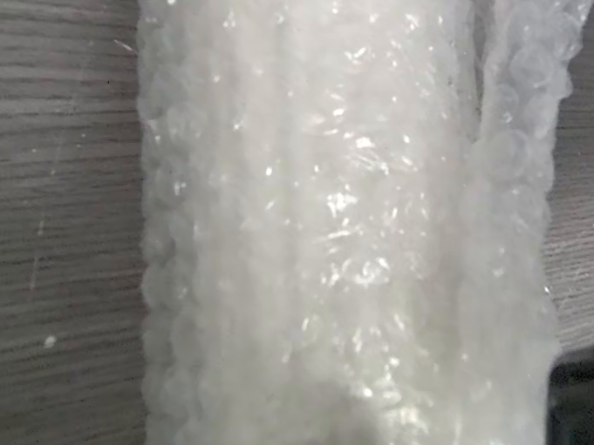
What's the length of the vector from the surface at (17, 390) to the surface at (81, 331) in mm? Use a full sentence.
The distance of the surface at (17, 390) from the surface at (81, 331) is about 16 millimetres.

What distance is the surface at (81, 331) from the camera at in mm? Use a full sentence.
From the viewpoint of this photo, the surface at (81, 331) is 144 millimetres away.

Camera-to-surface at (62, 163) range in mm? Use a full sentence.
Looking through the camera, the surface at (62, 163) is about 146 millimetres away.

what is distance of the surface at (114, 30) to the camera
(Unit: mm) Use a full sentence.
The distance from the camera to the surface at (114, 30) is 153 millimetres.

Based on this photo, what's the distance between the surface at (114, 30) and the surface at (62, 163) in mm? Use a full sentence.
The actual distance between the surface at (114, 30) and the surface at (62, 163) is close to 34 millimetres.

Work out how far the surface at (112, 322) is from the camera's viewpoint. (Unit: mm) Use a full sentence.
The surface at (112, 322) has a depth from the camera of 146 millimetres.

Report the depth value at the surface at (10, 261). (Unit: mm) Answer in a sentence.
The camera's distance to the surface at (10, 261) comes out to 139 millimetres.

